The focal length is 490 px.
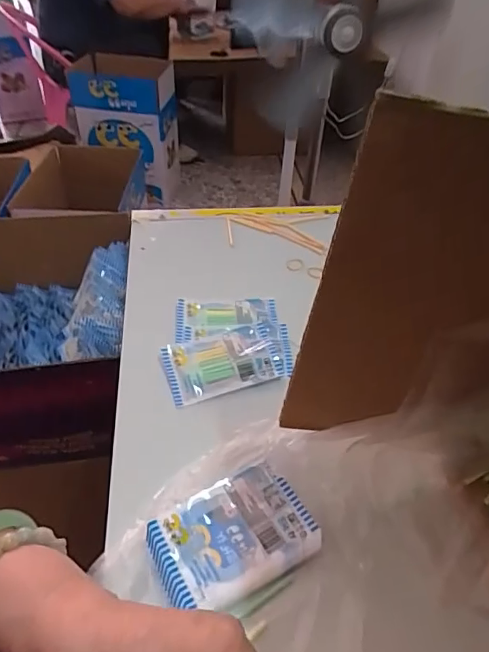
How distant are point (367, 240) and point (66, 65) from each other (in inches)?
82.27

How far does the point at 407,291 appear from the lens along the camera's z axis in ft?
0.983

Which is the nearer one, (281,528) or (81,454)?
(281,528)

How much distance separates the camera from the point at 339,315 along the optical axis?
313 mm

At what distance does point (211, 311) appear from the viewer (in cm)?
51.9

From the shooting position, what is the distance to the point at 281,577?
0.333 meters

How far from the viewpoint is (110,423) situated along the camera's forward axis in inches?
23.12

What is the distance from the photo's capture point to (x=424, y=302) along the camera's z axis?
305mm

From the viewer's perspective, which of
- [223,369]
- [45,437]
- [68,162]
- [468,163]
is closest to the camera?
[468,163]

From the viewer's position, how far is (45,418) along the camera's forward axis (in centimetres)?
56.3

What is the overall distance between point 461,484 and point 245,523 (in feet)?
0.529

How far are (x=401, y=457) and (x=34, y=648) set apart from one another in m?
0.252

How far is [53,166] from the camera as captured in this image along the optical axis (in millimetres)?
1260

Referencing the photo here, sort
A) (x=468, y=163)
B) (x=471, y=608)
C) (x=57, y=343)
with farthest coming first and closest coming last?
(x=57, y=343)
(x=471, y=608)
(x=468, y=163)

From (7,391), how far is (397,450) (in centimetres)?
39.0

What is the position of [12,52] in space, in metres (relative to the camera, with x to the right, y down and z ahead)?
(-1.041, -1.226, 2.193)

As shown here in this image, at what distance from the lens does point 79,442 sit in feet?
2.016

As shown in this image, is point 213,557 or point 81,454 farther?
point 81,454

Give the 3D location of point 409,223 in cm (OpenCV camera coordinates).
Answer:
(8.9, -5.5, 26.4)

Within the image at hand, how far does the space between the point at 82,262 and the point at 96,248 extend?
59 millimetres

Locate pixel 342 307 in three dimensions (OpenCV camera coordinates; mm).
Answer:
(61, -12, 308)

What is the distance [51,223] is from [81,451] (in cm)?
32.0

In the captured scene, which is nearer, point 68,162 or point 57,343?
point 57,343
